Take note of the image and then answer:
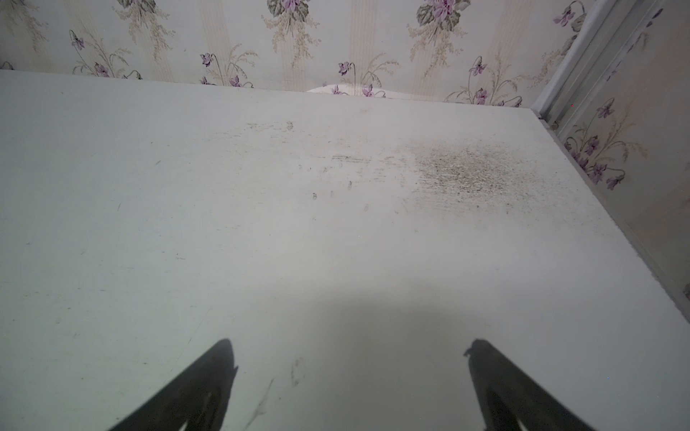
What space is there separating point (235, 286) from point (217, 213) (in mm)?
79

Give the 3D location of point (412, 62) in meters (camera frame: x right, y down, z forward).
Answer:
(0.100, -0.225, 0.386)

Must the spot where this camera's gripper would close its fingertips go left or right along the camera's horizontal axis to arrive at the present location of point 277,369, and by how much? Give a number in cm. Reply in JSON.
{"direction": "left", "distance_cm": 4.5}

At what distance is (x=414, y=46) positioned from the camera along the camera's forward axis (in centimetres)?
37.2

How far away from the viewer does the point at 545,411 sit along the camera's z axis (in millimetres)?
59

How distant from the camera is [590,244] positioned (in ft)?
0.72

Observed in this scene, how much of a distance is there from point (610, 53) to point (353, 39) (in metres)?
0.35

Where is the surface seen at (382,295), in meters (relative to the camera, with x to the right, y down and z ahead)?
(0.025, 0.059, 0.186)

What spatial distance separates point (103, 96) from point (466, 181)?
1.729 feet

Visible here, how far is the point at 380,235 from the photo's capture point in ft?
0.72

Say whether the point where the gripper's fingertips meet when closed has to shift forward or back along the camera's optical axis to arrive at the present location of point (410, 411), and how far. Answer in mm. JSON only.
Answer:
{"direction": "forward", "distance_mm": 49}

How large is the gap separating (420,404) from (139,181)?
1.049ft

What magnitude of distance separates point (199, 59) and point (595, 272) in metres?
0.58

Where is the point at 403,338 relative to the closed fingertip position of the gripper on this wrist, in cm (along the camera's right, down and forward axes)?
(3.8, 3.1, 7.4)

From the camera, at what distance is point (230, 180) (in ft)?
0.85

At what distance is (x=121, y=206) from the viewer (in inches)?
9.21

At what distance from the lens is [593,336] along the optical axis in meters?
0.17

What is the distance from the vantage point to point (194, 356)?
0.16 metres

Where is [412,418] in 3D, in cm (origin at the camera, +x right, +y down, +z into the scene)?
(3.7, 11.2, 14.1)

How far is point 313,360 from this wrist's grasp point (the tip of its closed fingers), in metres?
0.08

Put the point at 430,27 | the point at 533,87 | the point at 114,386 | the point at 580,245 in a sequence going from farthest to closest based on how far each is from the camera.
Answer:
1. the point at 533,87
2. the point at 430,27
3. the point at 580,245
4. the point at 114,386

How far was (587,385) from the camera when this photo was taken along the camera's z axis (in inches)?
6.03

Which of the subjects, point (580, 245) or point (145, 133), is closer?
point (580, 245)

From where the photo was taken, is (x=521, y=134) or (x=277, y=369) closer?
(x=277, y=369)

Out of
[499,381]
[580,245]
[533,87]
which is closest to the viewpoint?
[499,381]

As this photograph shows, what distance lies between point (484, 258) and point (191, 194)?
0.28 m

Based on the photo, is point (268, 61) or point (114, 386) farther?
point (268, 61)
